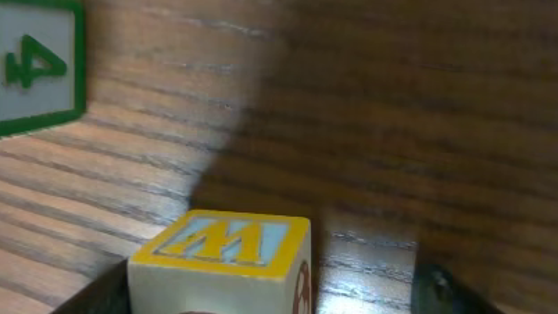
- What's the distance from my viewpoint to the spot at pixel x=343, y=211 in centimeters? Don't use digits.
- Ten centimetres.
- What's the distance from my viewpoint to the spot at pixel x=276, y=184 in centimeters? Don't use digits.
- Ten centimetres.
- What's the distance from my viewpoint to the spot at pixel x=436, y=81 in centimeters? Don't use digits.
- Nine centimetres.
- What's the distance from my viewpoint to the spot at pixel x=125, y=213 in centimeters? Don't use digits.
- Eleven centimetres.
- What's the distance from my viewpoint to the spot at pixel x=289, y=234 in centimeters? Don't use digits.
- Nine centimetres.
